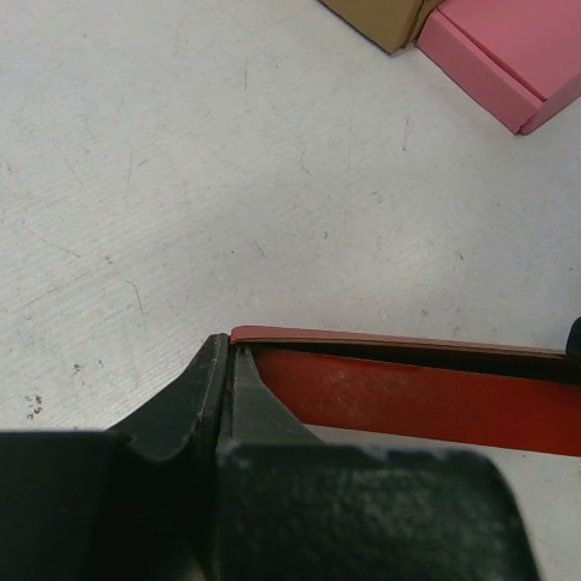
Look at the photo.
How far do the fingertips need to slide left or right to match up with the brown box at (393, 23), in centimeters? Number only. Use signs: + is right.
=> 8.6
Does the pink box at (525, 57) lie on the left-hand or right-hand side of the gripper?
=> right
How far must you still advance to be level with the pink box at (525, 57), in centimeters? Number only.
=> 18.1
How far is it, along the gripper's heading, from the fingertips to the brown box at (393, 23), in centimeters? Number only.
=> 20.9
